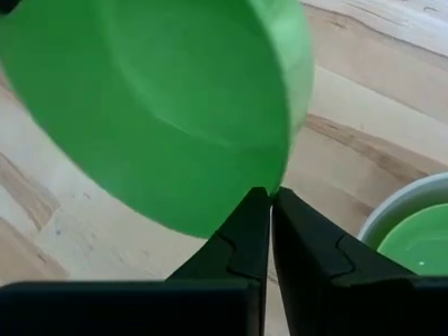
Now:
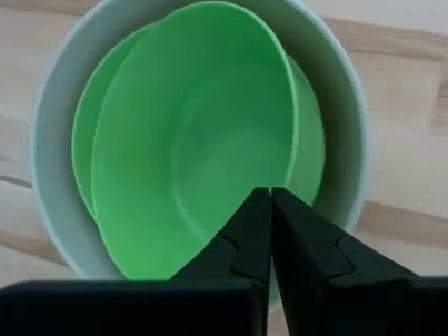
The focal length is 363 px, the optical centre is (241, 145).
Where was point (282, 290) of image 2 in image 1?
on the gripper
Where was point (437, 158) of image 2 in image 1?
out of view
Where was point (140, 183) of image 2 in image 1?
hidden
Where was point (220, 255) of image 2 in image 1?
on the gripper
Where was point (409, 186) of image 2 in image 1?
out of view
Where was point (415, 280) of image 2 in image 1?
on the gripper
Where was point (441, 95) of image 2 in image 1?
out of view
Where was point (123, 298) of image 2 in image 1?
on the gripper
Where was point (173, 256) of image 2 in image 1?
out of view
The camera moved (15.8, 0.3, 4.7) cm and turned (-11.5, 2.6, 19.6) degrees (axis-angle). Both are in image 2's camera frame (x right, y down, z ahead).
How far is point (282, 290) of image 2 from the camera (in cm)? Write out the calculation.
Same point in image 1: it moves with the camera, so can't triangulate
Depth by eye ≈ 8.9 cm
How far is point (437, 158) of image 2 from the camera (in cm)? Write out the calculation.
Same point in image 1: out of view, so can't triangulate
Depth by eye ≈ 20.0 cm
